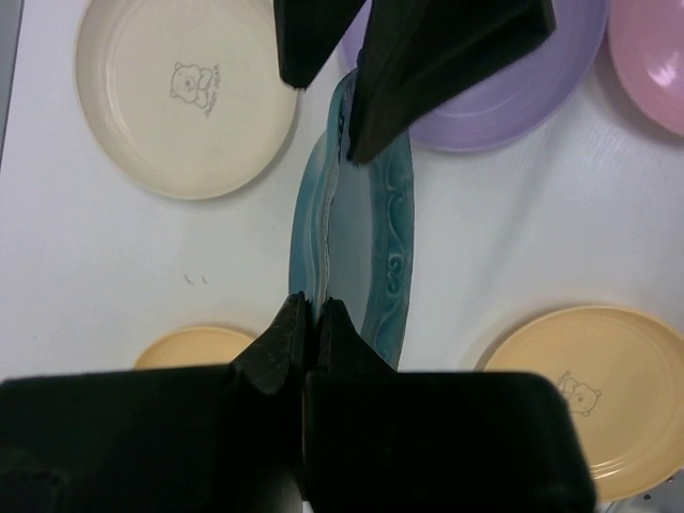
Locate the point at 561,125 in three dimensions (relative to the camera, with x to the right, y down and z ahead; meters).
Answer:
(0.178, -0.109, 0.344)

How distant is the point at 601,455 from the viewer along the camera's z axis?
39.9 cm

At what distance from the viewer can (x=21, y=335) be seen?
0.455m

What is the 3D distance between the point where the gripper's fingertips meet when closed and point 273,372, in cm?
6.8

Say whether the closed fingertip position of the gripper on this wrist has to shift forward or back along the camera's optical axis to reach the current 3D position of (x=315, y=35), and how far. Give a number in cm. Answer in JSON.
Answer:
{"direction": "forward", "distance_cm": 1.9}

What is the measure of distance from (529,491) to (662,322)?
418 mm

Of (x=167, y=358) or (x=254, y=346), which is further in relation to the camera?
(x=167, y=358)

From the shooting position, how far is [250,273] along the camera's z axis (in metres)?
0.406

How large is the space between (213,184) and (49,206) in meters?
0.180

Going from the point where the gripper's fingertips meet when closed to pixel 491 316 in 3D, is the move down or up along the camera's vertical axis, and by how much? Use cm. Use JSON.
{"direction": "down", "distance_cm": 3.7}

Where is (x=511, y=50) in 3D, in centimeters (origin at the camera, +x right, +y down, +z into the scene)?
(5.5, -6.8, 13.7)

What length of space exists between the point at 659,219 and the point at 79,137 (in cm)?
52.9

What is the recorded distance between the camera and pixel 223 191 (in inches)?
14.92

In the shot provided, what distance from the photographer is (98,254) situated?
422mm

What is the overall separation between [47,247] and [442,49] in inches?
17.86

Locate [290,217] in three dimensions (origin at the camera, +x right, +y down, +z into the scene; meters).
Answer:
(-0.052, -0.037, 0.388)

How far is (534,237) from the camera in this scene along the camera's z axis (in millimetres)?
367

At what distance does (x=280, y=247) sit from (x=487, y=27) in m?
0.296

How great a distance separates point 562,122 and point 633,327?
7.47 inches

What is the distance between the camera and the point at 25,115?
1.305 ft

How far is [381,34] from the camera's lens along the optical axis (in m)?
0.117

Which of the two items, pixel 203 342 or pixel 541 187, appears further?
pixel 203 342

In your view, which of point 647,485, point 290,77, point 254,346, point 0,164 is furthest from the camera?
point 0,164

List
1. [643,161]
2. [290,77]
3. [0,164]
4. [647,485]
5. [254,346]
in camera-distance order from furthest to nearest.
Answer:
[0,164]
[647,485]
[643,161]
[290,77]
[254,346]

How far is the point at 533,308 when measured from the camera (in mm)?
381

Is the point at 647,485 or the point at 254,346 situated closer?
the point at 254,346

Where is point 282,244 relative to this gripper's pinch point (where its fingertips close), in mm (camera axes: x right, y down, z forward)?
(-53, -31, 246)
